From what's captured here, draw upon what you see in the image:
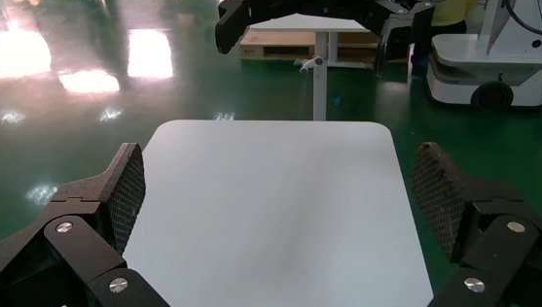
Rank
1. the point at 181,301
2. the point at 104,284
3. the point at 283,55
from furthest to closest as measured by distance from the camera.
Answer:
the point at 283,55 > the point at 181,301 > the point at 104,284

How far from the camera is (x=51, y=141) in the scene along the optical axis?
1.845 m

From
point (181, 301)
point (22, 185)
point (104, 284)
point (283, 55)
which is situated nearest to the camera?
point (104, 284)

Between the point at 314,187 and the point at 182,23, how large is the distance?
254.7cm

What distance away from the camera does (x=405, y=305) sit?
59.4 centimetres

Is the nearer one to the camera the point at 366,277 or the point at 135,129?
the point at 366,277

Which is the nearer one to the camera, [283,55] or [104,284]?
[104,284]

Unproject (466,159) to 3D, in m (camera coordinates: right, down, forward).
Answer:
(0.719, 0.021, 1.609)

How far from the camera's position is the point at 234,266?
2.077ft

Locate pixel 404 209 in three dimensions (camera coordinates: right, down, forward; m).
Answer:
(0.226, 0.095, 0.743)

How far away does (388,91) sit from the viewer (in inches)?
79.73

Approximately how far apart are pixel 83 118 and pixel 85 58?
2.359ft

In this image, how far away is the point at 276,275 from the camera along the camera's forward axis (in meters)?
0.624

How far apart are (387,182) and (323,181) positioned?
118mm

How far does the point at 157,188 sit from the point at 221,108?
1.342 metres

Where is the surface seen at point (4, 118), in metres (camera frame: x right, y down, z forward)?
(-1.323, -0.175, 2.004)

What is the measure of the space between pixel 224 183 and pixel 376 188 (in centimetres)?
27.5

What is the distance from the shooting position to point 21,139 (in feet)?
6.112

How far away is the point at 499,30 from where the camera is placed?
5.616ft

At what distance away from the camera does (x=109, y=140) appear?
1862 mm

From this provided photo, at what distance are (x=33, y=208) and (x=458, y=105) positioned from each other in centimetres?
181.4

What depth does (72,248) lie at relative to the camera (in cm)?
9.7

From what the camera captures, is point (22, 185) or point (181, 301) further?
point (22, 185)
